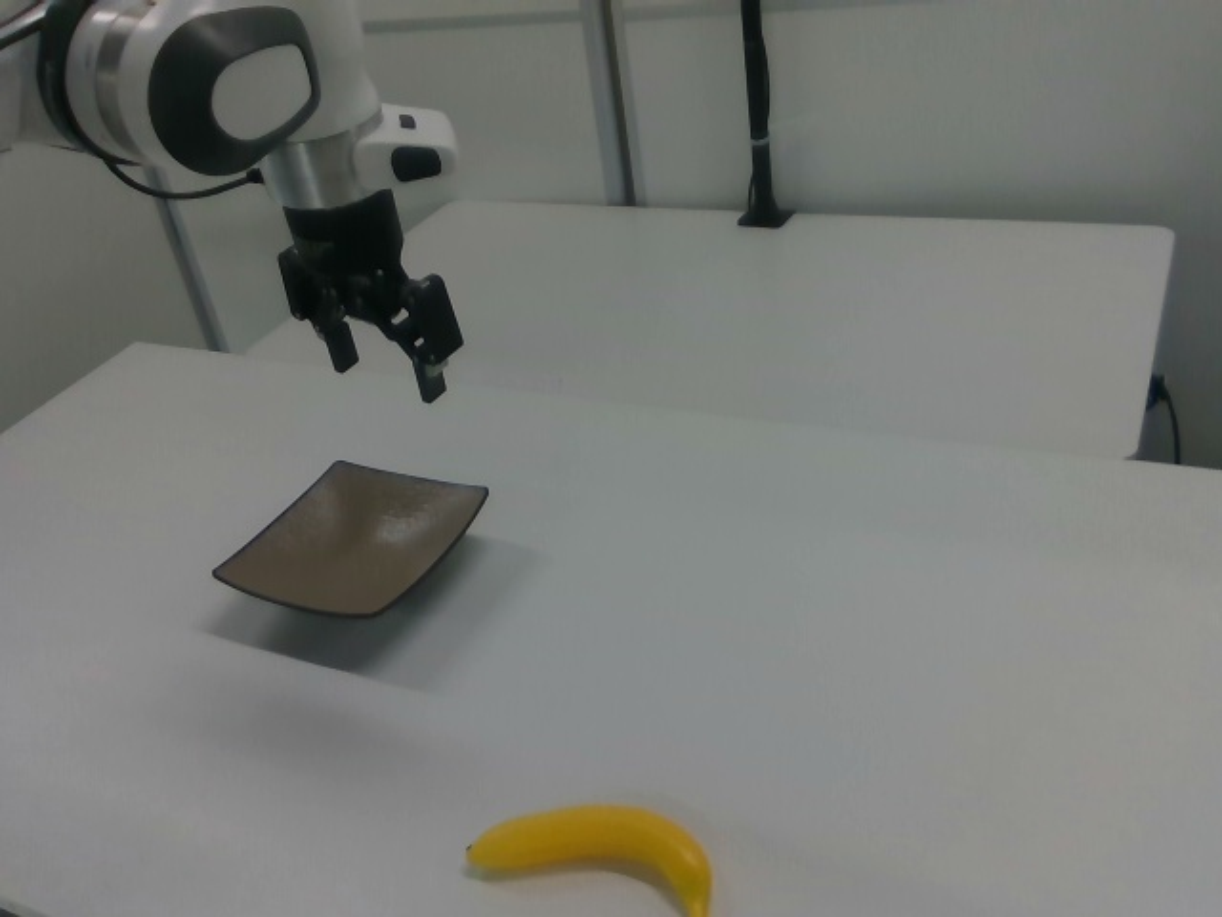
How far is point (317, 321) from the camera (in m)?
0.89
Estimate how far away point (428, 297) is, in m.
0.81
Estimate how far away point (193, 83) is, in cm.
62.9
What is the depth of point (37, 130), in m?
0.69
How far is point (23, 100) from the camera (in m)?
0.68
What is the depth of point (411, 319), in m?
0.84
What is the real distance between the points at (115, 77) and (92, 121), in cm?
3.9
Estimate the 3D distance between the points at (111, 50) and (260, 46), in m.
0.08
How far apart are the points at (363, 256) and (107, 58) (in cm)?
20.7
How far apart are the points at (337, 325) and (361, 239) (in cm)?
12.8
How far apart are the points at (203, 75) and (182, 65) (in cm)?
1.1
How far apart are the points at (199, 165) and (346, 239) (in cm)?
13.8
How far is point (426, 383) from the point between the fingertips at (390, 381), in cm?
5.3
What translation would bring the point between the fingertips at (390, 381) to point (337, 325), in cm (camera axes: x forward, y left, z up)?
-0.2, 4.1, 4.3
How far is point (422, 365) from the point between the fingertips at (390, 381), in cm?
6.0
